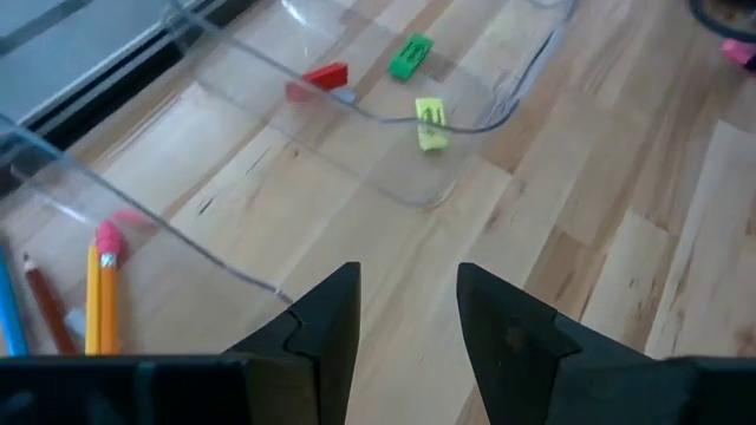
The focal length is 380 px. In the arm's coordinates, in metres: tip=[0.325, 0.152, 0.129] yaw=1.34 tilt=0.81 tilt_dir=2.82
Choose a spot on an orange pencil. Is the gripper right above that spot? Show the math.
Orange pencil: pixel (109, 234)
Where the gripper would land: (376, 348)
Gap right in the image ≈ -0.170 m
Gap up in the image ≈ 0.063 m
Image right, in the arm's axes = (cos(yaw), sin(yaw)) = (cos(1.34), sin(1.34)) = (0.229, 0.973)
Image up, in the arm's axes = (-sin(yaw), cos(yaw)) = (-0.973, 0.229)
Move = gap right · image right + gap up · image up = -0.170 · (0.229, 0.973) + 0.063 · (-0.973, 0.229) = (-0.100, -0.151) m
Target = tip + move = (0.325, 0.152) + (-0.100, -0.151) = (0.225, 0.001) m
Distance to move = √((-0.100)² + (-0.151)²) = 0.181 m
Lined up (within 0.02 m)? 0.181 ≥ 0.02, so no
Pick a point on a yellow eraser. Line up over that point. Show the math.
Yellow eraser: pixel (429, 105)
Where the gripper would land: (376, 348)
Gap right in the image ≈ 0.042 m
Gap up in the image ≈ 0.189 m
Image right, in the arm's axes = (cos(yaw), sin(yaw)) = (cos(1.34), sin(1.34)) = (0.229, 0.973)
Image up, in the arm's axes = (-sin(yaw), cos(yaw)) = (-0.973, 0.229)
Move = gap right · image right + gap up · image up = 0.042 · (0.229, 0.973) + 0.189 · (-0.973, 0.229) = (-0.174, 0.084) m
Target = tip + move = (0.325, 0.152) + (-0.174, 0.084) = (0.151, 0.236) m
Distance to move = √((-0.174)² + 0.084²) = 0.193 m
Lined up to begin with (within 0.02 m)? 0.193 ≥ 0.02, so no
